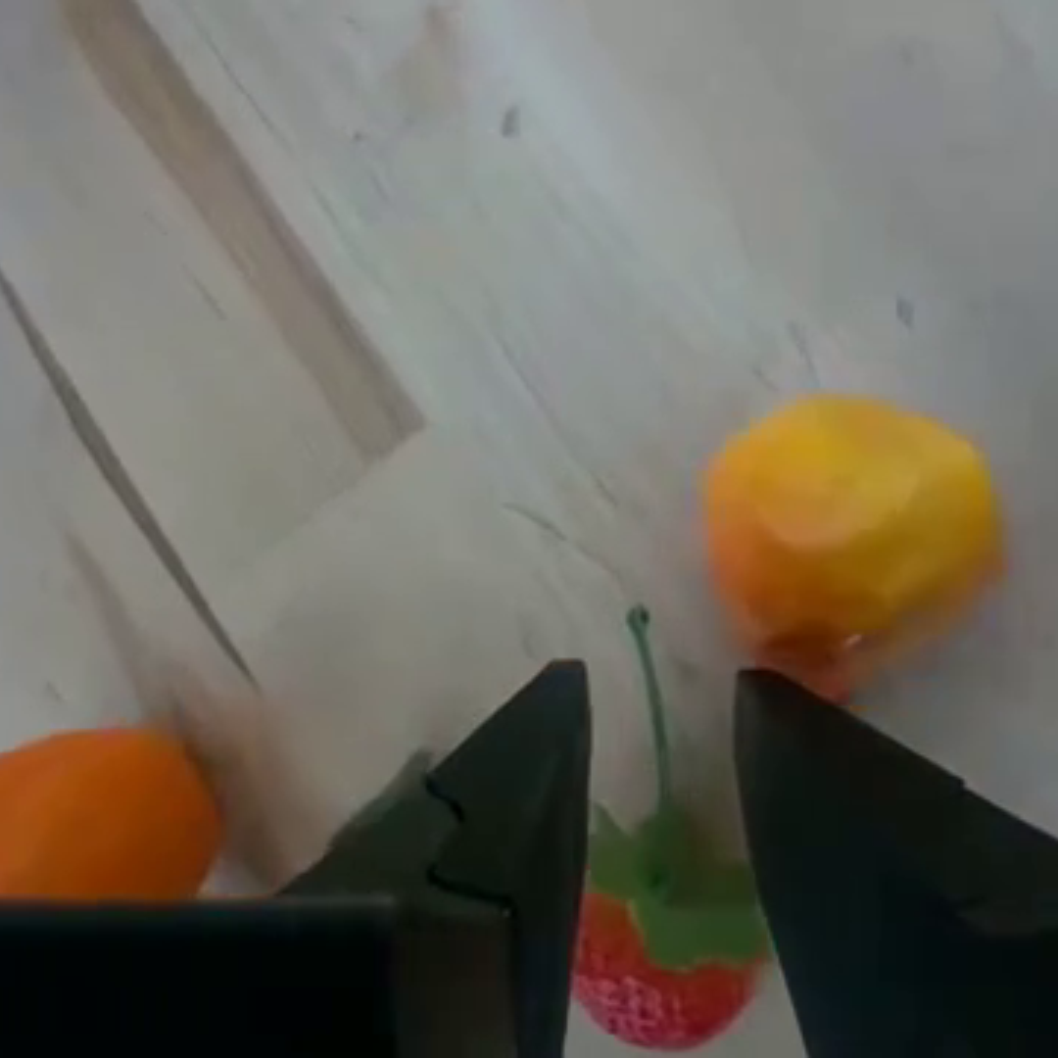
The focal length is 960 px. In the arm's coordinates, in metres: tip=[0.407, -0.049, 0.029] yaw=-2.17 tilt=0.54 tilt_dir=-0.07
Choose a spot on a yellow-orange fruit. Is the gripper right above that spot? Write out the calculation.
Yellow-orange fruit: pixel (847, 536)
Where the gripper would land: (685, 697)
Offset right in the picture ≈ 0.021 m
Offset up in the picture ≈ 0.018 m
Picture right, in the arm's axes = (cos(yaw), sin(yaw)) = (cos(-2.17), sin(-2.17)) = (-0.564, -0.826)
Picture up, in the arm's axes = (-sin(yaw), cos(yaw)) = (0.826, -0.564)
Move = offset right × picture right + offset up × picture up = 0.021 × (-0.564, -0.826) + 0.018 × (0.826, -0.564) = (0.003, -0.027) m
Target = tip + move = (0.407, -0.049) + (0.003, -0.027) = (0.410, -0.076) m
Length of the move = √(0.003² + (-0.027)²) = 0.027 m
Lined up (within 0.02 m)? 0.027 ≥ 0.02, so no
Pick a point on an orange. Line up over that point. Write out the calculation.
Orange: pixel (30, 818)
Where the gripper would land: (685, 697)
Offset right in the picture ≈ -0.072 m
Offset up in the picture ≈ -0.014 m
Picture right, in the arm's axes = (cos(yaw), sin(yaw)) = (cos(-2.17), sin(-2.17)) = (-0.564, -0.826)
Picture up, in the arm's axes = (-sin(yaw), cos(yaw)) = (0.826, -0.564)
Move = offset right × picture right + offset up × picture up = -0.072 × (-0.564, -0.826) + (-0.014) × (0.826, -0.564) = (0.029, 0.067) m
Target = tip + move = (0.407, -0.049) + (0.029, 0.067) = (0.436, 0.018) m
Length of the move = √(0.029² + 0.067²) = 0.073 m
Lined up to begin with (within 0.02 m)? 0.073 ≥ 0.02, so no
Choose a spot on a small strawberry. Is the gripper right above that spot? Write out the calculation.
Small strawberry: pixel (639, 956)
Where the gripper would land: (685, 697)
Offset right in the picture ≈ -0.005 m
Offset up in the picture ≈ -0.030 m
Picture right, in the arm's axes = (cos(yaw), sin(yaw)) = (cos(-2.17), sin(-2.17)) = (-0.564, -0.826)
Picture up, in the arm's axes = (-sin(yaw), cos(yaw)) = (0.826, -0.564)
Move = offset right × picture right + offset up × picture up = -0.005 × (-0.564, -0.826) + (-0.030) × (0.826, -0.564) = (-0.022, 0.021) m
Target = tip + move = (0.407, -0.049) + (-0.022, 0.021) = (0.385, -0.028) m
Length of the move = √((-0.022)² + 0.021²) = 0.030 m
Lined up (within 0.02 m)? 0.030 ≥ 0.02, so no
